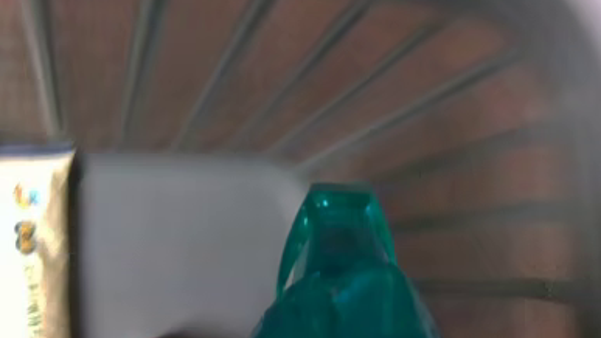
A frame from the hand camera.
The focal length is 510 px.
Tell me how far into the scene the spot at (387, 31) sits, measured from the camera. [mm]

Judging by eye, the spot at (387, 31) is 196 mm from the camera.

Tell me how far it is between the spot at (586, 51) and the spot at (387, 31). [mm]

As the crow flies, the spot at (586, 51) to the spot at (387, 31) is 76 mm.

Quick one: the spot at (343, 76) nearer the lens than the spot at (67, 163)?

Yes

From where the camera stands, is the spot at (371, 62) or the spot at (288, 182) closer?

Between the spot at (371, 62) and the spot at (288, 182), the one that comes first in depth is the spot at (371, 62).

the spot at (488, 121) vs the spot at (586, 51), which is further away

Between the spot at (488, 121) and the spot at (586, 51), the object deeper in the scene is the spot at (488, 121).

